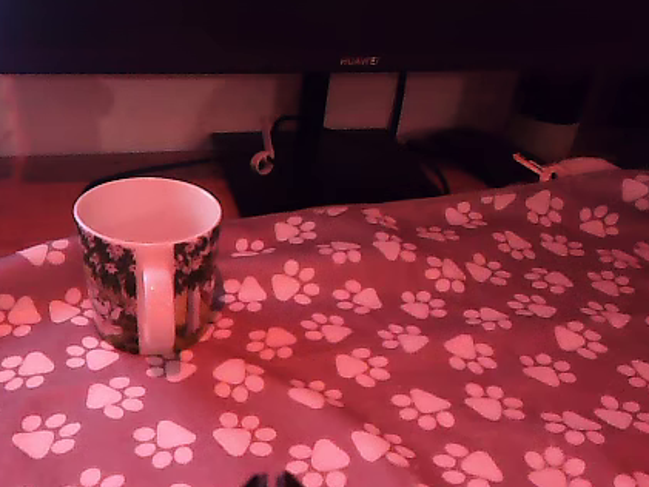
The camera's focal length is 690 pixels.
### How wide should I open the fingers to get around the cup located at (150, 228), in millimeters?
71 mm

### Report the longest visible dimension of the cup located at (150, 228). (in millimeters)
106 mm

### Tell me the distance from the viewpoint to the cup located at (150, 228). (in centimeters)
43 cm

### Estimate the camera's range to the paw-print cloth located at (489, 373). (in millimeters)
413 mm

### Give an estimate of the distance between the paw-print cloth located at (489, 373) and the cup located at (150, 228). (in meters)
0.22 m

